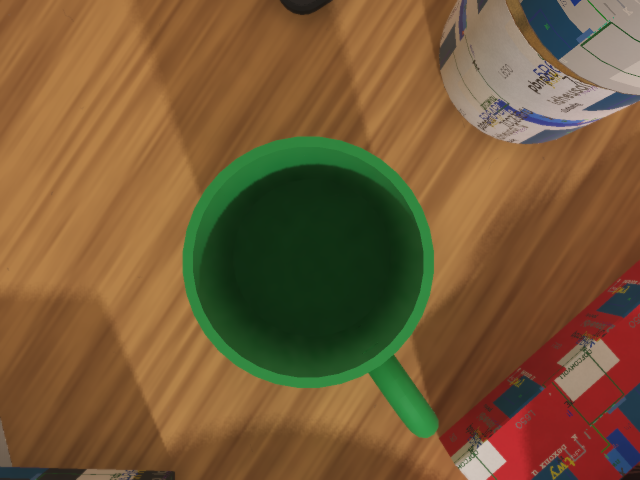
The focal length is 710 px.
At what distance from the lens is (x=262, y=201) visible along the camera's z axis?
0.30m

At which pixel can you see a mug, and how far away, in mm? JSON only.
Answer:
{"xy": [313, 269], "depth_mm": 301}

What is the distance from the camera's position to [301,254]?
0.988ft

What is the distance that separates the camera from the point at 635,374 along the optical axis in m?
0.27

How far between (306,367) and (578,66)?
11.7 centimetres

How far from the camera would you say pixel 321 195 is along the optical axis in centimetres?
30.1

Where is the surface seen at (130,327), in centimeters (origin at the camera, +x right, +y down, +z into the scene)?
(-8.1, 3.7, 30.5)

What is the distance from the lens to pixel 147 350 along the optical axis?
305 mm

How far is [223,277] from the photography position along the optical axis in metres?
0.27

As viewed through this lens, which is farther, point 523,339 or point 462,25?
point 523,339

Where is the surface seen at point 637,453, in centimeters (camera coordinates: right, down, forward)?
(11.8, 7.9, 26.6)

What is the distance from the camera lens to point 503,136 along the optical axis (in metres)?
0.29

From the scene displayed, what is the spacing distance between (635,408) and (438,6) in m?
0.18

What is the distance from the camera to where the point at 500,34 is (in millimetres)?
215

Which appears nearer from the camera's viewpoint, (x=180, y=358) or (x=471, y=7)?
(x=471, y=7)

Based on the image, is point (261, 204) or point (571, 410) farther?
point (261, 204)

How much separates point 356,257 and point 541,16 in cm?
14.1

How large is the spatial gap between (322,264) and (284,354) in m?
0.07
